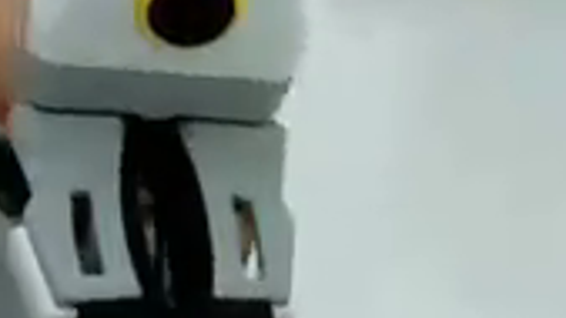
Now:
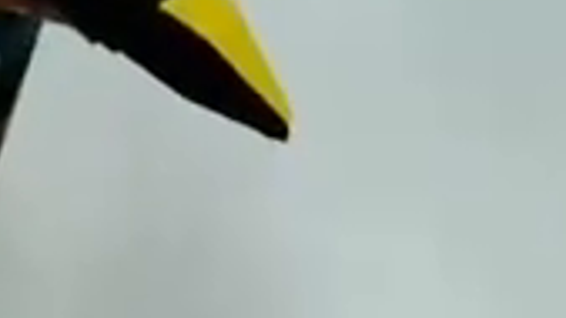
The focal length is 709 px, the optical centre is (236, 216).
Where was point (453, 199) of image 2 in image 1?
[540, 300]
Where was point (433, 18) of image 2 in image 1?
[517, 147]
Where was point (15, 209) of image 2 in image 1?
hidden
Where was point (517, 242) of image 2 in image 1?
out of view
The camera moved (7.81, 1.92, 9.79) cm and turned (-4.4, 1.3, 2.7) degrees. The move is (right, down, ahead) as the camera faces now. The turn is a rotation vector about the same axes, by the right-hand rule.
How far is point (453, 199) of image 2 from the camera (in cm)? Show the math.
Match in image 1: (540, 300)
Lens distortion: too large to triangulate
Depth by eye ≈ 30.6 cm
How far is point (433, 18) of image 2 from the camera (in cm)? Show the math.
Match in image 1: (517, 147)
Lens distortion: too large to triangulate
Depth by eye ≈ 40.7 cm
